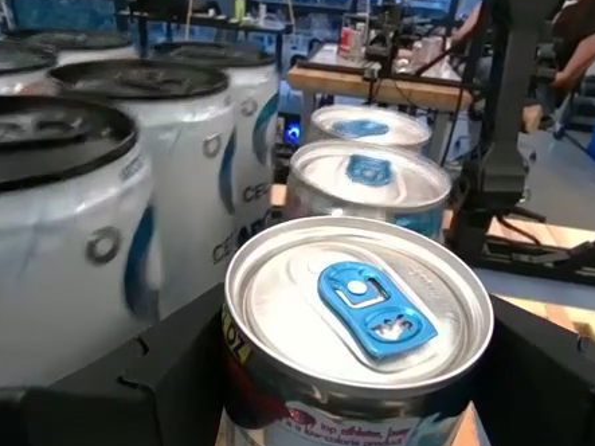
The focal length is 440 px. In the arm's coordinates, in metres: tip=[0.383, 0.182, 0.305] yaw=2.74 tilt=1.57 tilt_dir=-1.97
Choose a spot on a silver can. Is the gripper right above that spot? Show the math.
Silver can: at (351, 177)
Spot straight below the gripper: (344, 302)
Error right in the picture ≈ 0.002 m
Error up in the picture ≈ 0.036 m
Picture right, in the arm's axes = (cos(yaw), sin(yaw)) = (cos(2.74), sin(2.74)) = (-0.920, 0.391)
Picture up, in the arm's axes = (-sin(yaw), cos(yaw)) = (-0.391, -0.920)
Move = error right × picture right + error up × picture up = 0.002 × (-0.920, 0.391) + 0.036 × (-0.391, -0.920) = (-0.016, -0.032) m
Target = tip + move = (0.383, 0.182) + (-0.016, -0.032) = (0.367, 0.150) m
Length of the move = √((-0.016)² + (-0.032)²) = 0.036 m
Lined up (within 0.02 m)? 0.036 ≥ 0.02, so no
